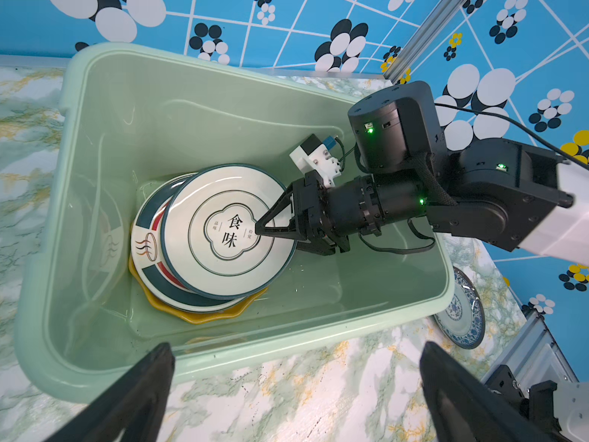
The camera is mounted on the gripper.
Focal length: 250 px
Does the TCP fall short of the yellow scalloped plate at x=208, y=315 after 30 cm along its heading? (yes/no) No
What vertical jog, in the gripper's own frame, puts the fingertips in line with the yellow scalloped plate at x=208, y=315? Down by 17.6 cm
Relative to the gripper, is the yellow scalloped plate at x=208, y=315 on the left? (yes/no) Yes
